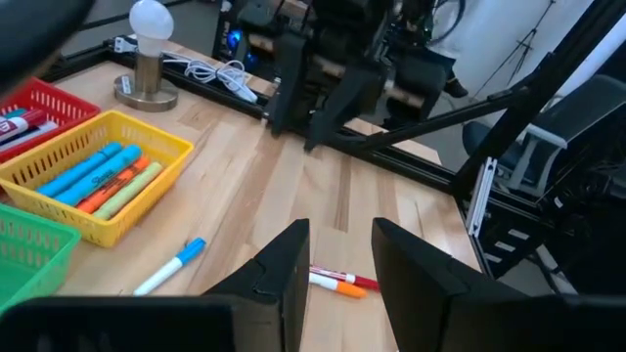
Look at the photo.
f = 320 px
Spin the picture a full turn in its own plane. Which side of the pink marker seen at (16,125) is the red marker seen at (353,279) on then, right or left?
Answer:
Right.
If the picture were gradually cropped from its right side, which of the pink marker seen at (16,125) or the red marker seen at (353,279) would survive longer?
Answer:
The pink marker.
